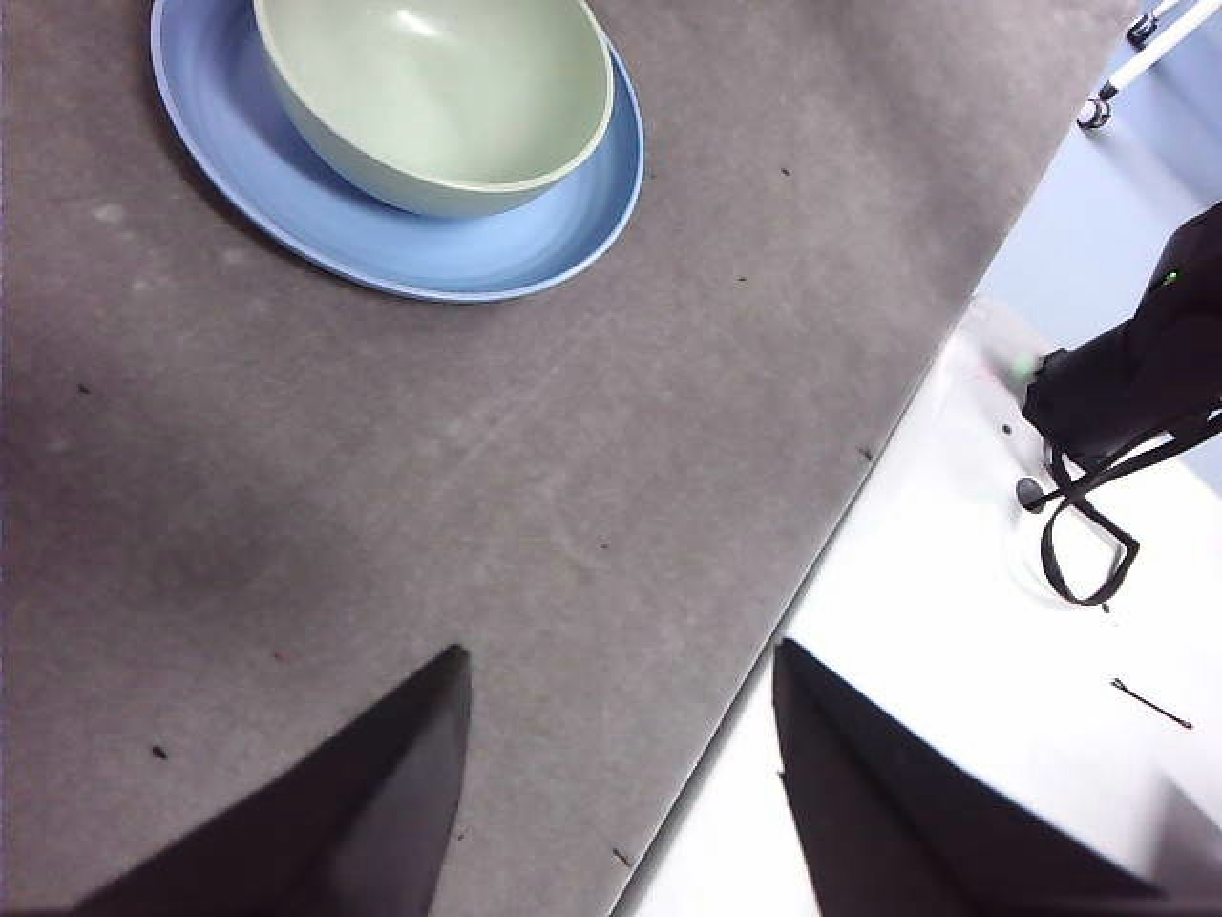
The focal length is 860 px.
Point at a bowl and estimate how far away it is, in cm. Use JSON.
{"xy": [451, 106], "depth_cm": 39.1}
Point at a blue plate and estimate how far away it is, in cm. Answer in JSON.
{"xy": [527, 249], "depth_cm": 38.1}
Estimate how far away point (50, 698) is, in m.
0.260
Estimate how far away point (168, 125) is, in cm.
33.5
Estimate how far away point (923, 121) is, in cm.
54.1
